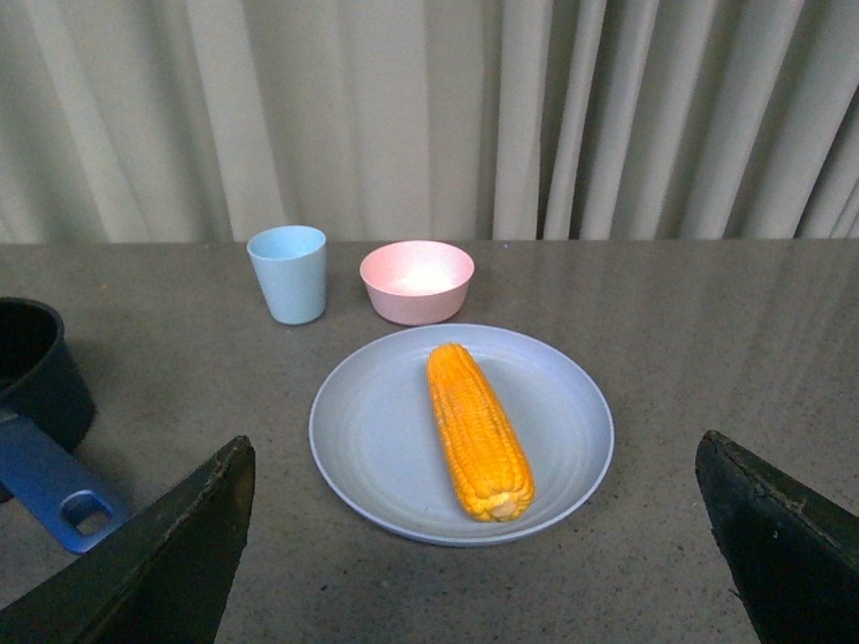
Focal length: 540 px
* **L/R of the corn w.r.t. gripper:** right
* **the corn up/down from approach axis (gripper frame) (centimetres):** 17 down
